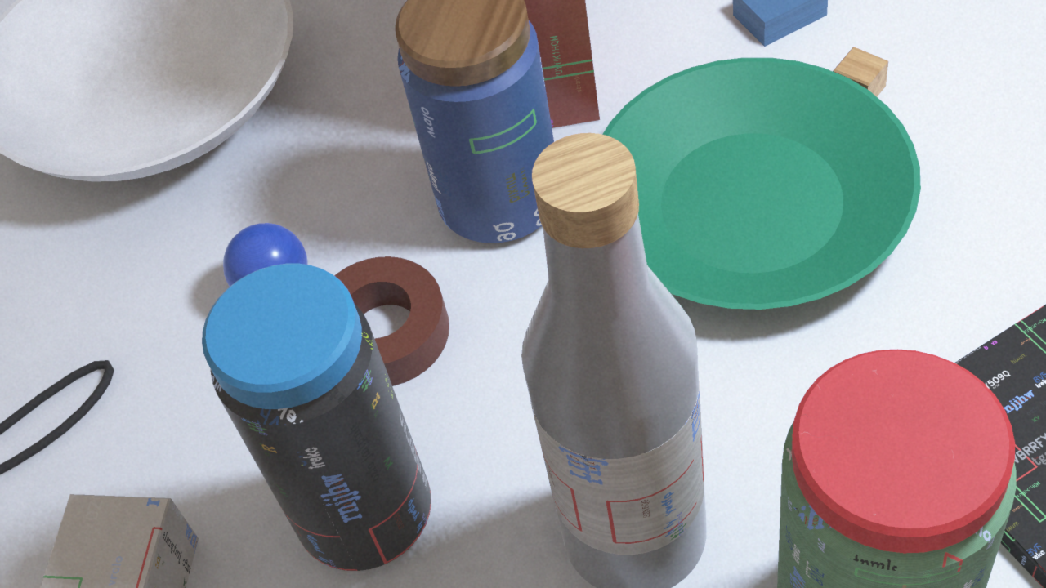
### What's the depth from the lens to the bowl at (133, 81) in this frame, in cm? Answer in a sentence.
The camera depth at the bowl at (133, 81) is 79.4 cm.

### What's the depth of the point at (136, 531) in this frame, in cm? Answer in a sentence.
The camera depth at the point at (136, 531) is 58.7 cm.

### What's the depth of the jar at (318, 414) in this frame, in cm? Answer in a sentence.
The camera depth at the jar at (318, 414) is 50.5 cm.

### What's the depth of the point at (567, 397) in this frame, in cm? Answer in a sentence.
The camera depth at the point at (567, 397) is 47.2 cm.

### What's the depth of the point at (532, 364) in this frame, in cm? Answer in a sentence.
The camera depth at the point at (532, 364) is 48.1 cm.

